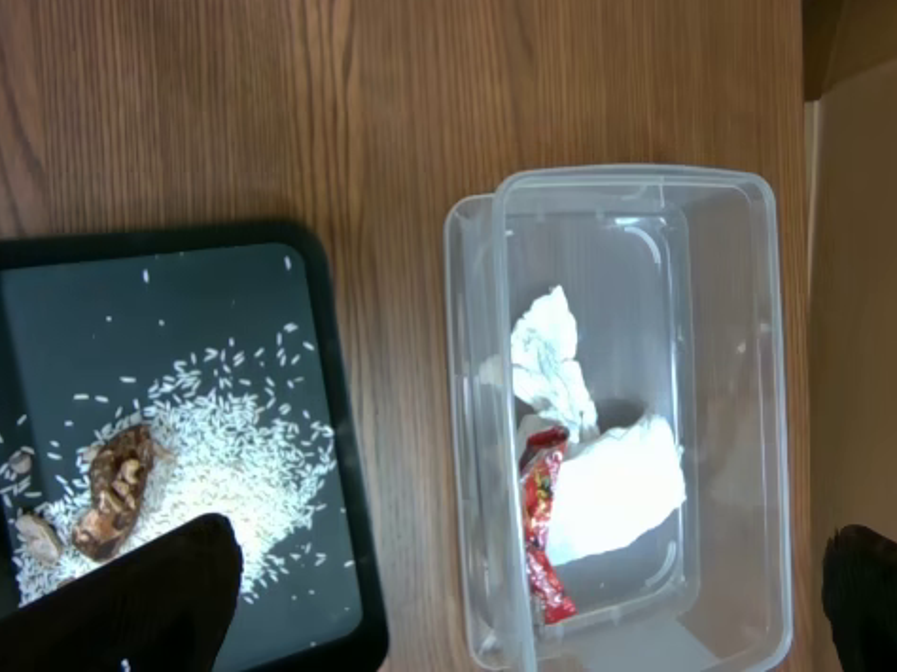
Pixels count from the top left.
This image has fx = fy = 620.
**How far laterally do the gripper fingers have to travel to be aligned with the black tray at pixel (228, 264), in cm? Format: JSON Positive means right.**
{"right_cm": -17.8}

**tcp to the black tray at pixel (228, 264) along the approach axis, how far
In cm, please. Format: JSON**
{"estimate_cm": 26.3}

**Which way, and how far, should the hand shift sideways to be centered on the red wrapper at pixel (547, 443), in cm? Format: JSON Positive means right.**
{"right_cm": 0.7}

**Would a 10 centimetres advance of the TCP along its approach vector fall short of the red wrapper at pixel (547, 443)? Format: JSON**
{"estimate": true}

